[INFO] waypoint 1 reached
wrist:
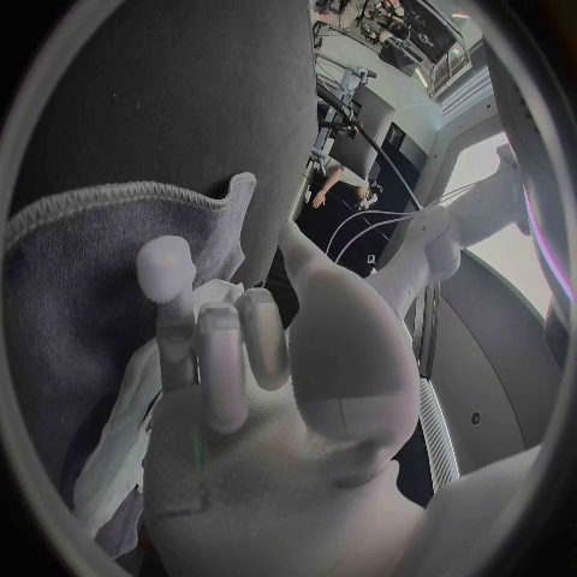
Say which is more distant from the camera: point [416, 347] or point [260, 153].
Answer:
Point [416, 347]
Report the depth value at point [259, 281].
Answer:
About 0.524 m
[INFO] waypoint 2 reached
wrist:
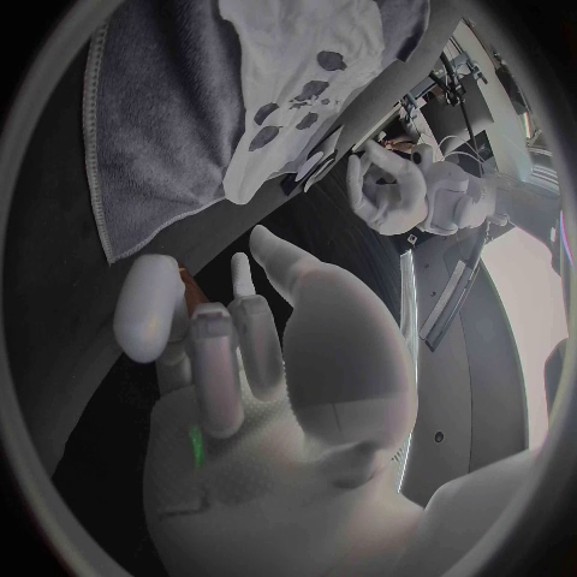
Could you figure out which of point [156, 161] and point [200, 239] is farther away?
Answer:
Point [200, 239]
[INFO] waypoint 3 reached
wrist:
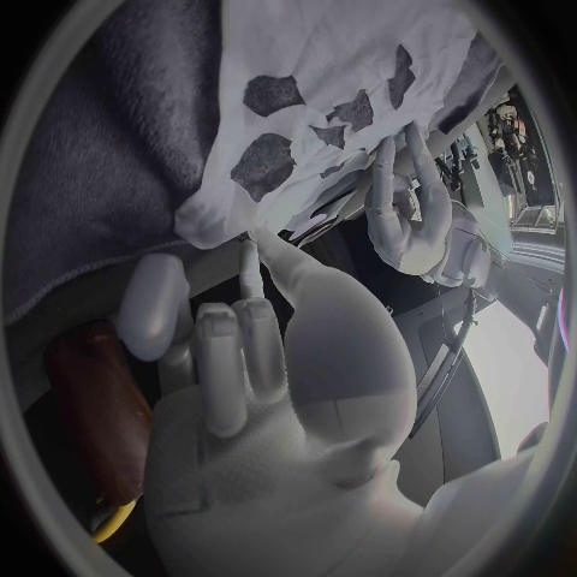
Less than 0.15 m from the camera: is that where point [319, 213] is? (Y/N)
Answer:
N
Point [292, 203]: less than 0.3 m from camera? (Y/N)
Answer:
Y
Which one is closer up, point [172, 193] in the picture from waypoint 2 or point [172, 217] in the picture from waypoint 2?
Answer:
Point [172, 193] in the picture from waypoint 2
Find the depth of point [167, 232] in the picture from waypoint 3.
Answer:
About 0.079 m
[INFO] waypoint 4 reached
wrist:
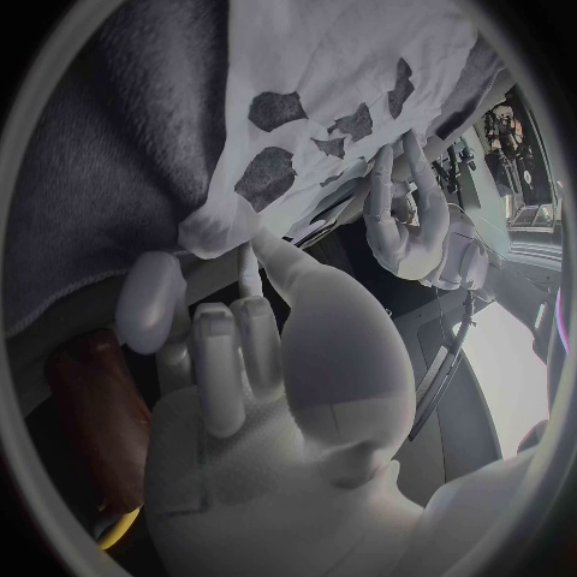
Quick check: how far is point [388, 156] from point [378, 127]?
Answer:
About 0.054 m
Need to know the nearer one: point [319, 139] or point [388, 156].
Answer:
Point [319, 139]
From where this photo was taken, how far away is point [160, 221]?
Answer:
About 0.062 m
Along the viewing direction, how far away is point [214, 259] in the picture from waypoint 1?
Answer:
About 0.148 m
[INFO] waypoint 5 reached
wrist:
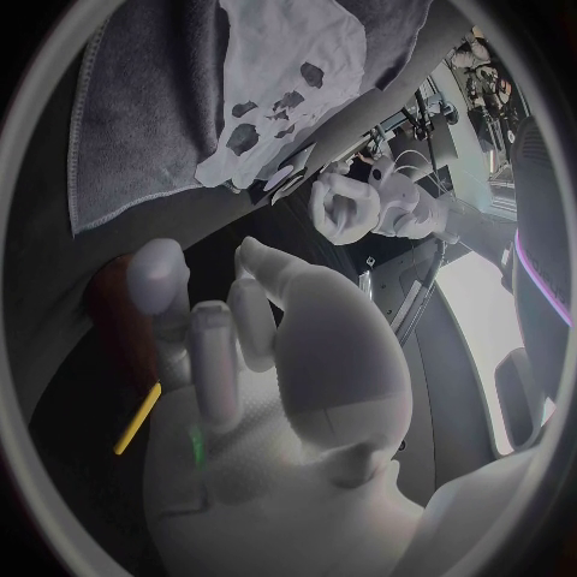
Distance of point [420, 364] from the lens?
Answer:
About 1.217 m
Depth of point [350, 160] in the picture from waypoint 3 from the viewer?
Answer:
About 0.135 m
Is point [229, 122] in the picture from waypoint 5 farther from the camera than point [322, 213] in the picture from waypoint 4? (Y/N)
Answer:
N
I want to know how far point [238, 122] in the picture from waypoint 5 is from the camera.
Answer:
About 0.123 m
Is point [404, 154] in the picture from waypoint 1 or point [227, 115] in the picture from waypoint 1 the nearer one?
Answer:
Point [227, 115] in the picture from waypoint 1
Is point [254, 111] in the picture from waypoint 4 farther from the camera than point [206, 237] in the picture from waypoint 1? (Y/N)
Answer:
N
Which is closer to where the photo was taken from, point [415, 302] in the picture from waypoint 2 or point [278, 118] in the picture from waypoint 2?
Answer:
Point [278, 118] in the picture from waypoint 2
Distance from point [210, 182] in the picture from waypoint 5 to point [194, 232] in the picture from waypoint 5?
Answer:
About 0.155 m
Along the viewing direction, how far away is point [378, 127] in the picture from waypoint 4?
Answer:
About 0.087 m
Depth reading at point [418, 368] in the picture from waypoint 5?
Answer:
About 1.211 m
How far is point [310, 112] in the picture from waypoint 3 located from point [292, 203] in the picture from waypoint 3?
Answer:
About 0.101 m
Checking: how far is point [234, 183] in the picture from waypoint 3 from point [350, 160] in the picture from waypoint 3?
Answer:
About 0.122 m
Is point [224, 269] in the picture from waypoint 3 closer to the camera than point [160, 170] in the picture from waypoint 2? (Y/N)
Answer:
N
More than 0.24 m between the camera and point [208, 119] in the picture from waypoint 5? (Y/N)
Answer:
N
